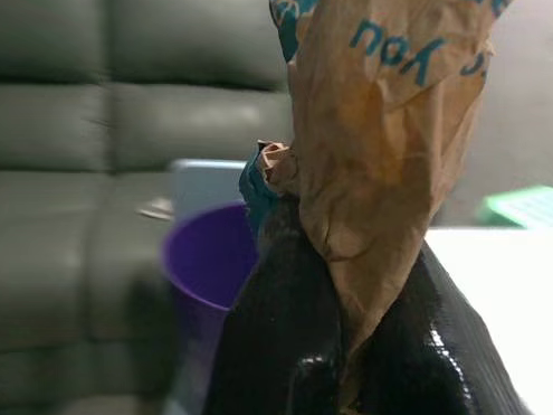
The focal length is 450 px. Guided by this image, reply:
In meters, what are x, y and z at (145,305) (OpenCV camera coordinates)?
(-0.247, 0.185, 0.880)

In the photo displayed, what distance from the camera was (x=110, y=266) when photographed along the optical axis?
2.851 feet

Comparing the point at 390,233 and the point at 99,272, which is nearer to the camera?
the point at 390,233

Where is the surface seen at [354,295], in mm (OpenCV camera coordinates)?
(10, 12, 61)

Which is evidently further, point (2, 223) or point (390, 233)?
point (2, 223)

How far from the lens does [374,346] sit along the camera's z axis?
0.200ft

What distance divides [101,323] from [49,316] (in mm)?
90

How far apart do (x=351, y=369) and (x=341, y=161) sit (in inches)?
1.17

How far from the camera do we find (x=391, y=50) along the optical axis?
5.9 centimetres

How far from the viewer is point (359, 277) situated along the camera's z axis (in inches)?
2.38

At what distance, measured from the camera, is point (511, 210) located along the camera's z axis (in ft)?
2.740

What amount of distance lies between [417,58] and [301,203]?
25mm

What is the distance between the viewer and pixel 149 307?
88.2cm

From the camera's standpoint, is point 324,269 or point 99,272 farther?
point 99,272

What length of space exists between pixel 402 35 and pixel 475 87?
0.012 m

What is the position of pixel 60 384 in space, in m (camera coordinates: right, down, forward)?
(-0.431, 0.352, 0.945)

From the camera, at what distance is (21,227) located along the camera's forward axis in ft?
3.064

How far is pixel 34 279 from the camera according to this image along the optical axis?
85.5 cm

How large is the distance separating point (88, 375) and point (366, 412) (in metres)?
1.013

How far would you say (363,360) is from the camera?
6.5cm

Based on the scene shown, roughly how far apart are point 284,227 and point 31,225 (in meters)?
1.000
